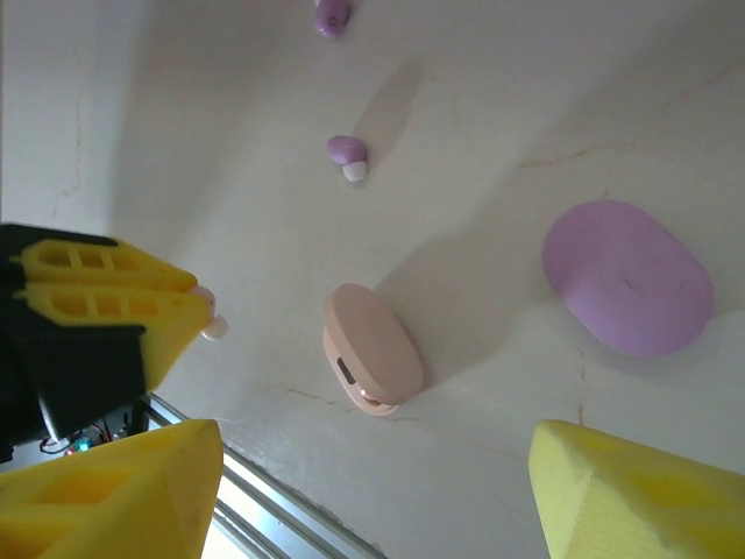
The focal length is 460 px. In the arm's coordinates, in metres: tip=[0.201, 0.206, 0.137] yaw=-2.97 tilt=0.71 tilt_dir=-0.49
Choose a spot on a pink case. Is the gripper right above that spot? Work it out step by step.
Pink case: at (373, 348)
Spot straight below the gripper: (540, 344)
Offset right in the image ≈ -0.058 m
Offset up in the image ≈ -0.001 m
Image right, in the arm's axes = (cos(yaw), sin(yaw)) = (cos(-2.97), sin(-2.97)) = (-0.985, -0.171)
Image up, in the arm's axes = (-sin(yaw), cos(yaw)) = (0.171, -0.985)
Move = offset right · image right + offset up · image up = -0.058 · (-0.985, -0.171) + (-0.001) · (0.171, -0.985) = (0.057, 0.011) m
New position = tip + move = (0.201, 0.206) + (0.057, 0.011) = (0.258, 0.217) m
Distance to move = √(0.057² + 0.011²) = 0.058 m
Lined up (within 0.02 m)? 0.058 ≥ 0.02, so no
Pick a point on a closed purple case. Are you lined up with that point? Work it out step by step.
Closed purple case: at (629, 278)
Spot straight below the gripper: (540, 344)
Offset right in the image ≈ 0.036 m
Offset up in the image ≈ 0.031 m
Image right, in the arm's axes = (cos(yaw), sin(yaw)) = (cos(-2.97), sin(-2.97)) = (-0.985, -0.171)
Image up, in the arm's axes = (-sin(yaw), cos(yaw)) = (0.171, -0.985)
Move = offset right · image right + offset up · image up = 0.036 · (-0.985, -0.171) + 0.031 · (0.171, -0.985) = (-0.030, -0.037) m
New position = tip + move = (0.201, 0.206) + (-0.030, -0.037) = (0.171, 0.169) m
Distance to move = √((-0.030)² + (-0.037)²) = 0.048 m
Lined up (within 0.02 m)? 0.048 ≥ 0.02, so no
